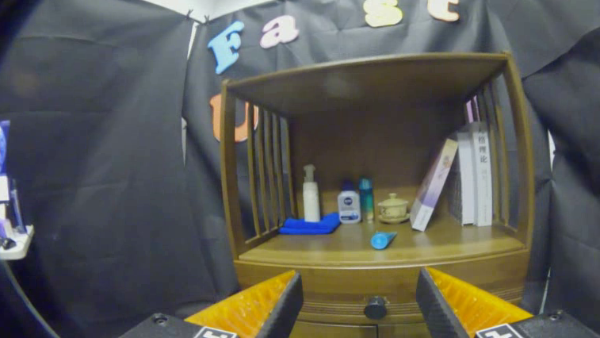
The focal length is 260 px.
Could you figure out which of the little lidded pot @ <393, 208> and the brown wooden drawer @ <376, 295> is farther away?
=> The little lidded pot.
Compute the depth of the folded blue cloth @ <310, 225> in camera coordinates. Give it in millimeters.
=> 639mm.
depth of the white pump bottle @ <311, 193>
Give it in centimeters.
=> 74.1cm.
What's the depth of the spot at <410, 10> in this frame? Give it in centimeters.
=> 105.1cm.
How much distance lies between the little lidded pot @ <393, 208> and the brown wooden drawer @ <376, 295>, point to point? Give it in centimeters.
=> 31.2cm.
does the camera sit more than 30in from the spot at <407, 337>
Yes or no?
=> No.
